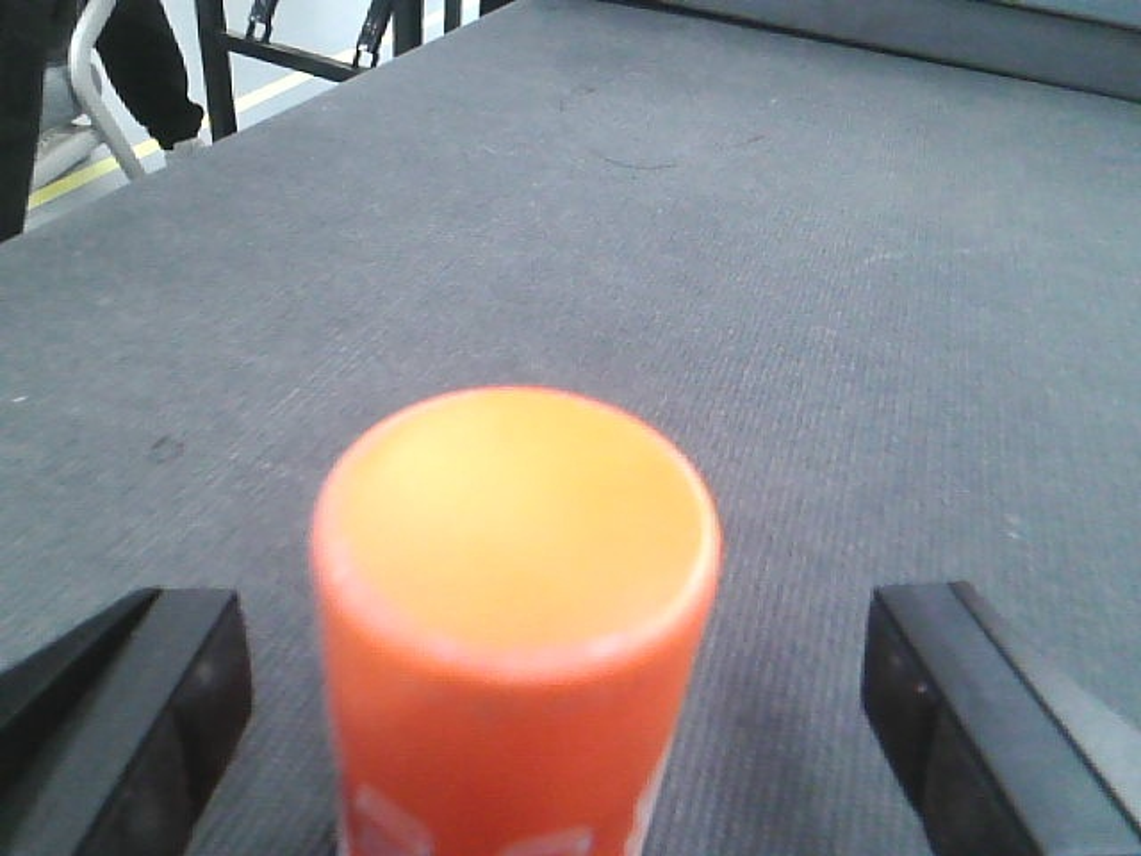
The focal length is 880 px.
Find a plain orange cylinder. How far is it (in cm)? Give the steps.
Position in the image: (517, 543)
Endpoints: (321, 621), (705, 621)
Size in the image = 705 − 321 = 384 px
Actual size ≈ 3.5 cm
Depth = focal length × actual size ÷ size in the image = 880 × 3.5 ÷ 384 = 8.0 cm
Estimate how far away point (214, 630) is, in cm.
9.6
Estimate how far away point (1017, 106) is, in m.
0.43
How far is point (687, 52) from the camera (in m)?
0.46
